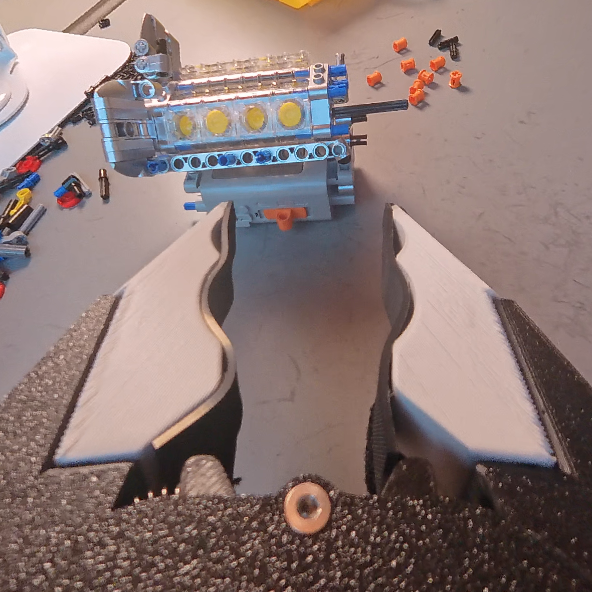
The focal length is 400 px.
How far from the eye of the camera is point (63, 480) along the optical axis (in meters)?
0.064

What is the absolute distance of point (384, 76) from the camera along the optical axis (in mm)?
261

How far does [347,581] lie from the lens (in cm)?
5.0

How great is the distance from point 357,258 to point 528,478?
0.148 meters

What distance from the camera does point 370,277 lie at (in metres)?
0.195

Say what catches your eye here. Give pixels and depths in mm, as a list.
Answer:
- grey table [563,239]: 185 mm
- brick-built engine model [229,130]: 168 mm

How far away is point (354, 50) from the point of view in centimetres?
28.1

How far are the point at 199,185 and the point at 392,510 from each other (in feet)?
0.587

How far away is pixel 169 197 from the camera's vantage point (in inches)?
9.61

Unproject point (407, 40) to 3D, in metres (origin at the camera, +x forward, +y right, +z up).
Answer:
(0.267, 0.080, 0.186)

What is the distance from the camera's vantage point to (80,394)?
7.5cm

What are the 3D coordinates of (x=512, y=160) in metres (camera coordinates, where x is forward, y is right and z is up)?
(0.210, 0.120, 0.076)

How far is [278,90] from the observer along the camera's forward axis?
6.37 inches
